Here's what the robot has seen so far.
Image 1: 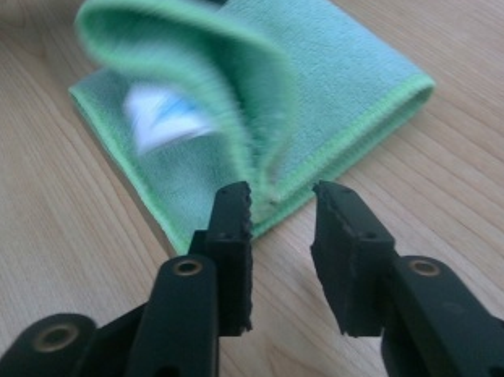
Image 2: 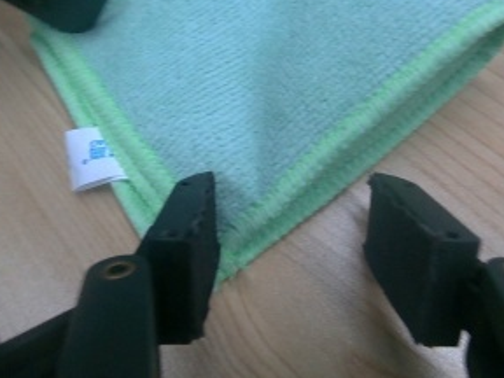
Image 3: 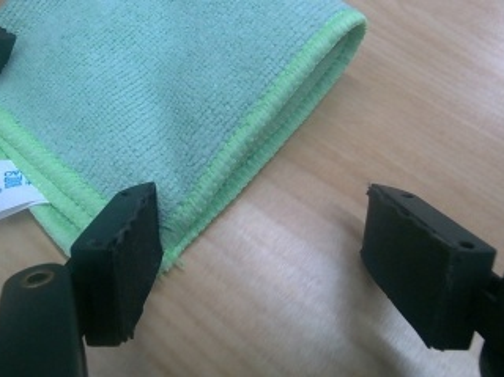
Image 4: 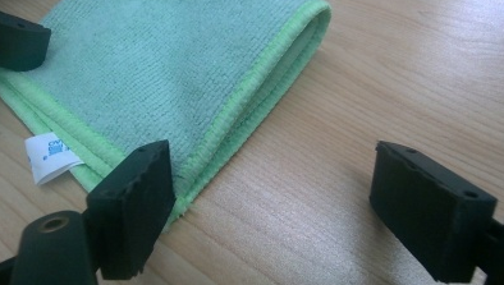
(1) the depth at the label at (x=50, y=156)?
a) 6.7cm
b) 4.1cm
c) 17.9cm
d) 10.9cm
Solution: d)
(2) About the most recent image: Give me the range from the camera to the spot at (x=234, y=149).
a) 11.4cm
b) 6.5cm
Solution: a)
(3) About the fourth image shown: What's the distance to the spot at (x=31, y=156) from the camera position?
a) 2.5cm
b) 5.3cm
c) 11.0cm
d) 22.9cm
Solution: c)
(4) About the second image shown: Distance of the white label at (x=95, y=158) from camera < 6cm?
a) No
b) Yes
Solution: a)
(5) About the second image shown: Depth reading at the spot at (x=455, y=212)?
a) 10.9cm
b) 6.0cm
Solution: a)
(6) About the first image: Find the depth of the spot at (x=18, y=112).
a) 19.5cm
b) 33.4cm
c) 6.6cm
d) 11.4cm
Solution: a)
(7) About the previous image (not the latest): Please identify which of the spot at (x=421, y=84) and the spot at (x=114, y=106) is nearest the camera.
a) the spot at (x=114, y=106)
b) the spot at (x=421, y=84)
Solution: a)
